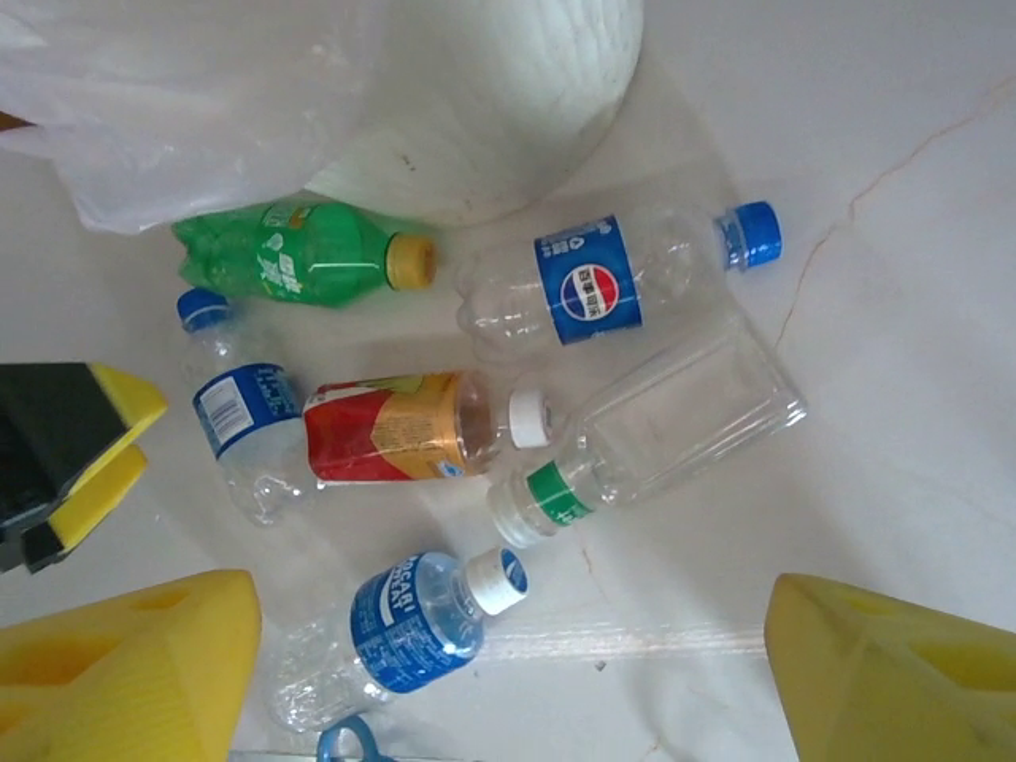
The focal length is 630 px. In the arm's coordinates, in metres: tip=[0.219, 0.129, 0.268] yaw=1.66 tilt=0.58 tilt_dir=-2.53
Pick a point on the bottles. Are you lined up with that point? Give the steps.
Bottles: pixel (381, 426)
Going straight down, the gripper lands at: (647, 466)
Gap right in the image ≈ -0.134 m
Gap up in the image ≈ 0.017 m
Image right, in the arm's axes = (cos(yaw), sin(yaw)) = (cos(1.66), sin(1.66)) = (-0.089, 0.996)
Image up, in the arm's axes = (-sin(yaw), cos(yaw)) = (-0.996, -0.089)
Move = gap right · image right + gap up · image up = -0.134 · (-0.089, 0.996) + 0.017 · (-0.996, -0.089) = (-0.005, -0.135) m
Target = tip + move = (0.219, 0.129) + (-0.005, -0.135) = (0.214, -0.006) m
Length of the move = √((-0.005)² + (-0.135)²) = 0.135 m
Lined up (within 0.02 m)? 0.135 ≥ 0.02, so no
